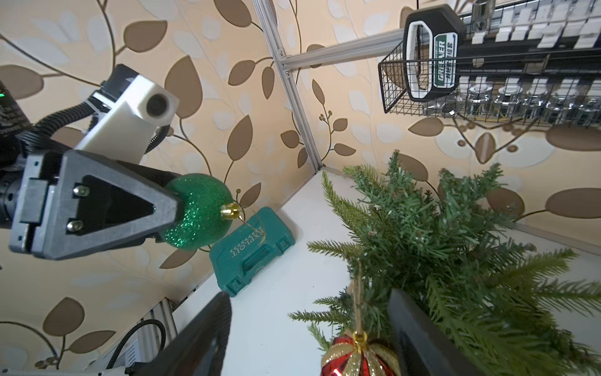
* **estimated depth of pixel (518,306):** 0.175 m
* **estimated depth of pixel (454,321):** 0.141 m
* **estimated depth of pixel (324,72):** 0.661 m
